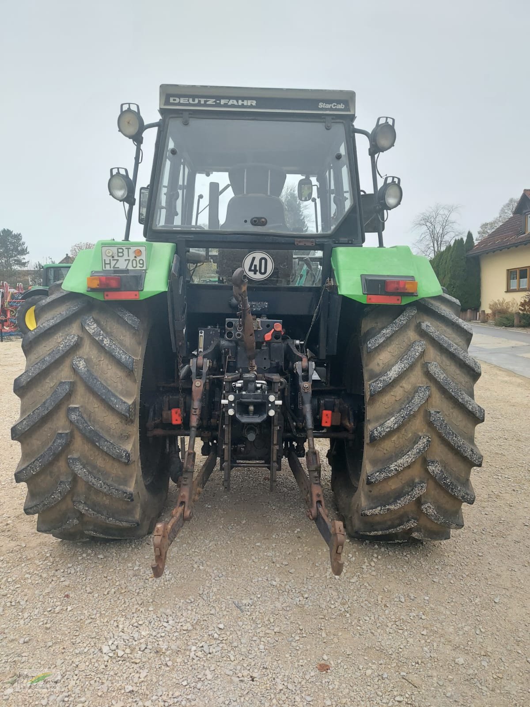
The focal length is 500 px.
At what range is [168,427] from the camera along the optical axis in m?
3.38

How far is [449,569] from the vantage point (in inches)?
110

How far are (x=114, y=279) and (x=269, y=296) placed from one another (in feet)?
3.33

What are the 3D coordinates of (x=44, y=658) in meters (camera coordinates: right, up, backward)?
(-0.91, -1.26, -2.05)

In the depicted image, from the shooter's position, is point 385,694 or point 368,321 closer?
point 385,694

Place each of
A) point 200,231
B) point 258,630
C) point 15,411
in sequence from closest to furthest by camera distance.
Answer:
point 258,630
point 200,231
point 15,411

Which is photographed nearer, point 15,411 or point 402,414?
point 402,414

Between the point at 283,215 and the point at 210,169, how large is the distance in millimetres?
656

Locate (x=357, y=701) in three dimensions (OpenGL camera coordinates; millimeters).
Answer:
(349, -1311, -1877)

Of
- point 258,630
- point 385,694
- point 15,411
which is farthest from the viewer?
point 15,411

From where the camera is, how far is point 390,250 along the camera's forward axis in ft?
9.71

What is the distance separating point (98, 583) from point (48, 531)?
38cm

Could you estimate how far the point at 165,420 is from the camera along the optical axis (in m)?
3.23

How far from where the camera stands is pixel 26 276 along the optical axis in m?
40.9

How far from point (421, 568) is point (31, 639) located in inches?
78.5

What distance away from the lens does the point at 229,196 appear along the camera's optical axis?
353 cm

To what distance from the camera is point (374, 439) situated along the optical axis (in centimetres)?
258

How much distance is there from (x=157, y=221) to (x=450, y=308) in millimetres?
2017

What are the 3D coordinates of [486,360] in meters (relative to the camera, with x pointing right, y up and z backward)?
(5.55, -0.17, -12.48)

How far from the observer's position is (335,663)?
207 centimetres

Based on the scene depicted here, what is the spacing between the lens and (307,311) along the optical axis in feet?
10.8

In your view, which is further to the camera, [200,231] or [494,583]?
[200,231]

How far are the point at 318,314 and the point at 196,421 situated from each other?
1201 millimetres
